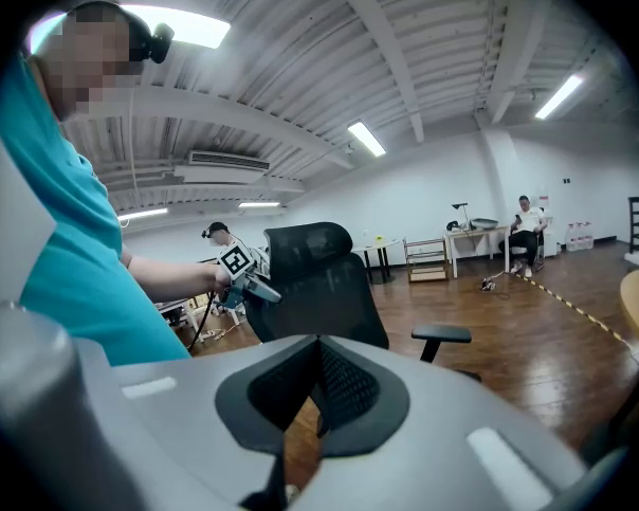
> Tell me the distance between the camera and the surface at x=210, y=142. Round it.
2.1 meters
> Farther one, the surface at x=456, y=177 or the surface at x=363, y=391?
the surface at x=456, y=177
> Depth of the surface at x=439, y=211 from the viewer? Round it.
2.9 meters
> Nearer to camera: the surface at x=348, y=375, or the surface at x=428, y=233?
the surface at x=348, y=375
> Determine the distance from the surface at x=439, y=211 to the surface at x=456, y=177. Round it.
0.8 meters
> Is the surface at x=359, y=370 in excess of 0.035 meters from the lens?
yes
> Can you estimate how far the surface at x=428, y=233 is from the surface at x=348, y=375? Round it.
3.9 meters
